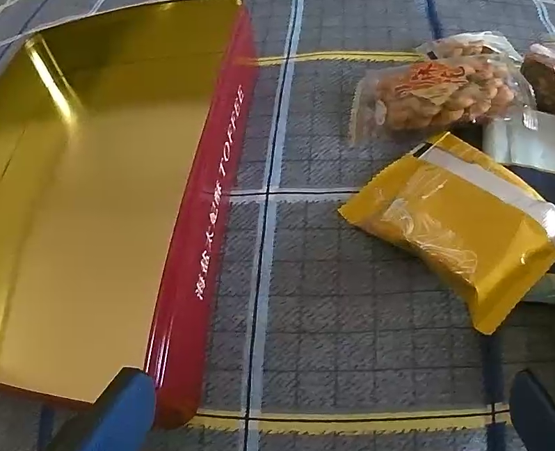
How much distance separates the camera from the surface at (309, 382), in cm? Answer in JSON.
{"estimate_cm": 16.8}
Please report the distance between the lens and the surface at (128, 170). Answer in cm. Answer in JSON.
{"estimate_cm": 24.1}
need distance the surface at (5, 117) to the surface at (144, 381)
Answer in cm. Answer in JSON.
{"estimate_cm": 24.7}
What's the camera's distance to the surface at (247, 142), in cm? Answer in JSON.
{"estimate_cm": 23.7}
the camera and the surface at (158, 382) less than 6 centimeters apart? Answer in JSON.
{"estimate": false}
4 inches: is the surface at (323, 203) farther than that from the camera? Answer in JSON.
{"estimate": true}
